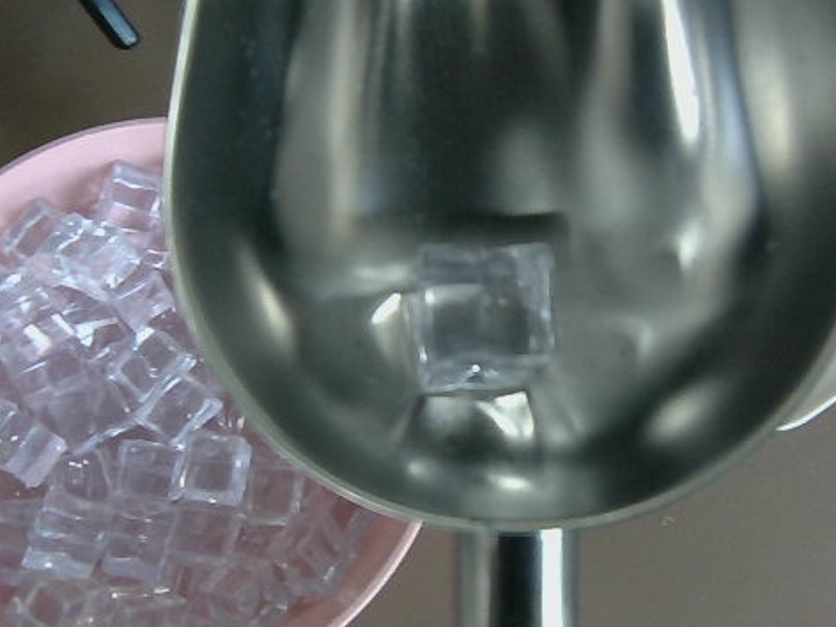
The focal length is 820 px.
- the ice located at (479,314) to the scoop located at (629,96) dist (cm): 5
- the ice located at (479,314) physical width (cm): 2
